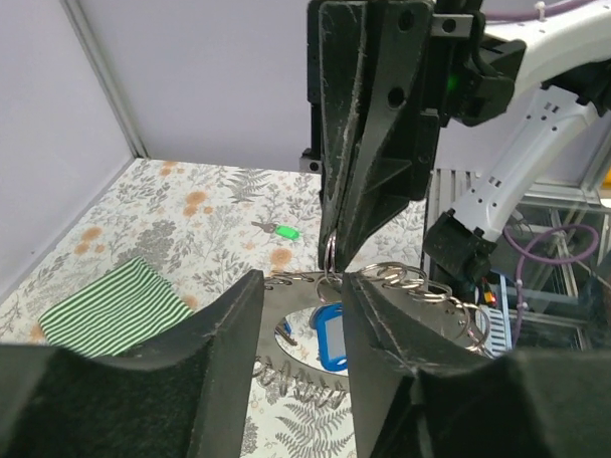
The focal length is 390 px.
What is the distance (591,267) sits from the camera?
2.669 feet

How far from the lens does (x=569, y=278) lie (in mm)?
862

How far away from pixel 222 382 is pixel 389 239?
0.643 m

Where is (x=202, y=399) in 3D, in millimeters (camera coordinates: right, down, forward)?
(-20, 33, 75)

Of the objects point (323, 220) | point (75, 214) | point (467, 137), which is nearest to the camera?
point (323, 220)

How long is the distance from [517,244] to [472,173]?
0.227 m

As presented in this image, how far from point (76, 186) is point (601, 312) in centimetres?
115.9

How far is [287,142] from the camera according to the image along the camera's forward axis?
894 mm

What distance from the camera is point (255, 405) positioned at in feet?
1.717

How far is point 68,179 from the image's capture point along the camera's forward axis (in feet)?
2.740

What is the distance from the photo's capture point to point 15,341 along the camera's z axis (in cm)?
63.0

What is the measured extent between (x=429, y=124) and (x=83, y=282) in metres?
0.703

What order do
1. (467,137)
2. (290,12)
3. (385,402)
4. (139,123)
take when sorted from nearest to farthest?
(385,402)
(290,12)
(467,137)
(139,123)

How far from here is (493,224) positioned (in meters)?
0.491

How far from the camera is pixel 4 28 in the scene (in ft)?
2.207

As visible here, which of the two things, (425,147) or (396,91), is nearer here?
(396,91)

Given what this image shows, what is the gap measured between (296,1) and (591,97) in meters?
0.486

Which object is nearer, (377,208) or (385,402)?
(385,402)

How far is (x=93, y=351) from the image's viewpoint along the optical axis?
59.2 cm

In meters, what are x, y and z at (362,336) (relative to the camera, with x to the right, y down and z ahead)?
(0.016, 0.031, 0.111)

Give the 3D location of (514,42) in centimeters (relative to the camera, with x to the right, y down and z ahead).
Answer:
(16.6, -14.8, 30.6)

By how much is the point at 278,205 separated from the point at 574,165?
1.912 feet

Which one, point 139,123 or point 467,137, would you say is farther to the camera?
point 139,123
